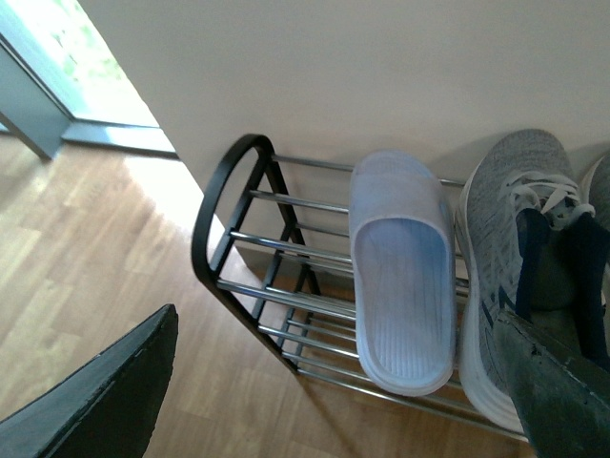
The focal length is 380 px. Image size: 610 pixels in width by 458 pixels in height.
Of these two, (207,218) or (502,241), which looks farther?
(207,218)

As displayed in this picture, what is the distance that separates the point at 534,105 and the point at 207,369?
2.789 feet

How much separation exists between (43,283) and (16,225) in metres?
0.31

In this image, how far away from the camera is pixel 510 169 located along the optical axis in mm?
352

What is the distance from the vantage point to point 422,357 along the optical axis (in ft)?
1.01

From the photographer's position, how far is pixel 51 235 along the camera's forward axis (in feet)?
4.11

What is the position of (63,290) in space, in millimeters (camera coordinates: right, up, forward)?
(-725, -171, 1127)

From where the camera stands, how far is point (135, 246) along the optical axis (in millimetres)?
1173

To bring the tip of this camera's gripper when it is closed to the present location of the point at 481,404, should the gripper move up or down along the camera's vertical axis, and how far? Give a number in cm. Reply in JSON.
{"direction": "down", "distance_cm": 10.7}

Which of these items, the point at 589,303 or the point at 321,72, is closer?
the point at 589,303

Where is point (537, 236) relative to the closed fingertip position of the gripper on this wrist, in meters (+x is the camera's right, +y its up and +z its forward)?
(0.162, 0.021, 0.176)

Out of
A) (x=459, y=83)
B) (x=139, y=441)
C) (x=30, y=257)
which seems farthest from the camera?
(x=30, y=257)

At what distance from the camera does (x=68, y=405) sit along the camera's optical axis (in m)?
0.06

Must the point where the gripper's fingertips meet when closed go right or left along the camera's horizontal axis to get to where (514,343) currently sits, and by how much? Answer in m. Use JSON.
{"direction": "right", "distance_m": 0.042}

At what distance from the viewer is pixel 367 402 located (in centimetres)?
81.5

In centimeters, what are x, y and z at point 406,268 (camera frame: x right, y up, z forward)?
(9.4, -3.3, 35.3)

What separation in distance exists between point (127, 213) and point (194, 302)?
1.474 feet

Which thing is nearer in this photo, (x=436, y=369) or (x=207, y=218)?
(x=436, y=369)

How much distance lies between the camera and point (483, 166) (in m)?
0.40

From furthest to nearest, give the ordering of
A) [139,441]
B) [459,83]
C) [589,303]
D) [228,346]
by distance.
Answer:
[228,346] > [459,83] > [589,303] > [139,441]

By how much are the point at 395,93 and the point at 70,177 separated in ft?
4.57

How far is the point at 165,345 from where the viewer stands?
0.294 feet

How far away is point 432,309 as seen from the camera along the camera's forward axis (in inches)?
12.93

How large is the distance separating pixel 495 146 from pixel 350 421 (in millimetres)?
647

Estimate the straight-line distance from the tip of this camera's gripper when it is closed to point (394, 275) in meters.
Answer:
0.26

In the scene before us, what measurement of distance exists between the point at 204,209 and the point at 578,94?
35.9cm

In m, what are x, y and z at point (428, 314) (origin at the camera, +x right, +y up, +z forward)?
(0.106, -0.070, 0.327)
